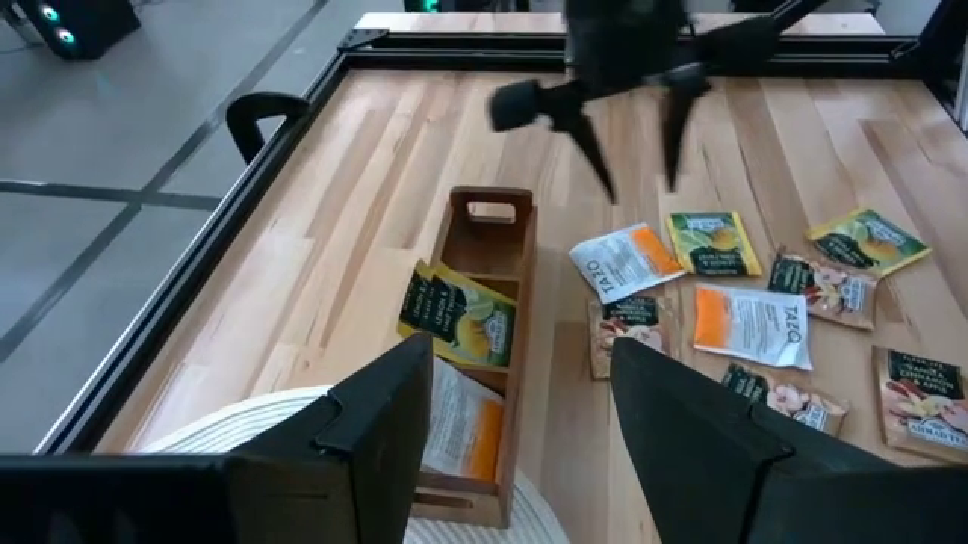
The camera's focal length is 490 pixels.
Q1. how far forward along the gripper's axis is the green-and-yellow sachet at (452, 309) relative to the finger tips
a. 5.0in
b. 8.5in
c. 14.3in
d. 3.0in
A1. b

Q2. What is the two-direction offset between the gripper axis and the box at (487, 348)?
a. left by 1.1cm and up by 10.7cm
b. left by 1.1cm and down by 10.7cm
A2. b

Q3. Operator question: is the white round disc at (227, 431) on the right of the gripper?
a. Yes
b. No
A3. b

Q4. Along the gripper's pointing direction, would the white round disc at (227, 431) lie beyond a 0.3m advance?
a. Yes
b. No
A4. b

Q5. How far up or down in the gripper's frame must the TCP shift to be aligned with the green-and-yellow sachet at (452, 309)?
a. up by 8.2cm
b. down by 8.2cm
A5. b

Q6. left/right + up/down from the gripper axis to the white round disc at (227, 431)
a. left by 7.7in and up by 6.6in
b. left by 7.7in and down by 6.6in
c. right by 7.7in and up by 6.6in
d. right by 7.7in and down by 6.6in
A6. b

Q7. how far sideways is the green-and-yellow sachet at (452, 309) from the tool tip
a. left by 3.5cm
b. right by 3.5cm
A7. a

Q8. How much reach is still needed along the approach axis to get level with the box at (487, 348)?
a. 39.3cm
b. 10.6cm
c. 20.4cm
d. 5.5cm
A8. c

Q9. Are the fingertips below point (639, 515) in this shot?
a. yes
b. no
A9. b

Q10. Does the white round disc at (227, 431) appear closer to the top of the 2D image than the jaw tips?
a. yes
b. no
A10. b

